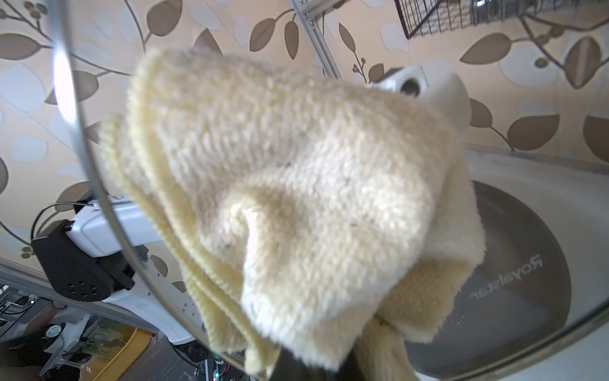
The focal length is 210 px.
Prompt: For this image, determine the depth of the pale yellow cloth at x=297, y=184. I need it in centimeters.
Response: The pale yellow cloth at x=297, y=184 sits about 5.6 centimeters away.

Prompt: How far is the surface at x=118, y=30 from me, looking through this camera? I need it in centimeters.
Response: I'd estimate 52.4 centimeters.

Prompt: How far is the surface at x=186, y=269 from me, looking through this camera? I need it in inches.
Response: The depth is 2.6 inches.

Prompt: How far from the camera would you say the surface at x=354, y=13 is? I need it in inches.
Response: It's roughly 21.1 inches from the lens.

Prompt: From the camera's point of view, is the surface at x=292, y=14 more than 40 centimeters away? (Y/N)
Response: Y.

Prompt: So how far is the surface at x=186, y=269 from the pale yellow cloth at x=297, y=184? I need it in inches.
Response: Somewhere around 1.7 inches.

